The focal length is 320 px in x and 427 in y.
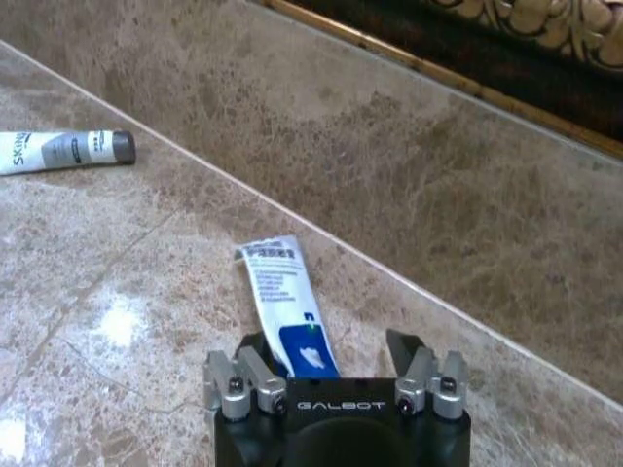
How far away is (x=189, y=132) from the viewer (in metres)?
0.306

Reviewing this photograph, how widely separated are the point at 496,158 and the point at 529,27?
5.5 cm

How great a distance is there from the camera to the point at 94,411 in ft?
0.603

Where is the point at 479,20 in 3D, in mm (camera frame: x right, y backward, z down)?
(89, -168, -88)

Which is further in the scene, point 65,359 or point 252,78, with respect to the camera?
point 252,78

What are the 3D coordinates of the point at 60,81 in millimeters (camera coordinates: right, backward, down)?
(-288, -359, -136)

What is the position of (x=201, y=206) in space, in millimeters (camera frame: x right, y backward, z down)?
(-100, -283, -23)

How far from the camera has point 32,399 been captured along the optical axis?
0.600ft

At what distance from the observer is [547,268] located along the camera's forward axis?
20.8cm

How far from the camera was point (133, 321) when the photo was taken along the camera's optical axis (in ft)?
0.709

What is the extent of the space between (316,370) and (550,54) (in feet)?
0.608

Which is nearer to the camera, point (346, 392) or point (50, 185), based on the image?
point (346, 392)

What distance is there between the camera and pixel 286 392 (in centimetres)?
13.6

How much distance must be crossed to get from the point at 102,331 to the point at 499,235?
0.271 m

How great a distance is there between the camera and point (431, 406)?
136 mm

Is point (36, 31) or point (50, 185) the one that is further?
point (36, 31)

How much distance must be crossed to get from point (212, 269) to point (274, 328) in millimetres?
71

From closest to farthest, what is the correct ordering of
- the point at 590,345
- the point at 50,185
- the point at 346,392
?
the point at 346,392, the point at 590,345, the point at 50,185

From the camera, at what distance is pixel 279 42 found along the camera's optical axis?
22.4 cm

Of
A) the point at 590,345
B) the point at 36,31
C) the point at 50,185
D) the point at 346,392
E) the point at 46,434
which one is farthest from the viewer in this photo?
the point at 36,31

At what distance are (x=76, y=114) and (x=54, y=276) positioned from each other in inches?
6.72

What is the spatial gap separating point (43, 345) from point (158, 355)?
0.231 feet

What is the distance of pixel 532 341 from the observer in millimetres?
235
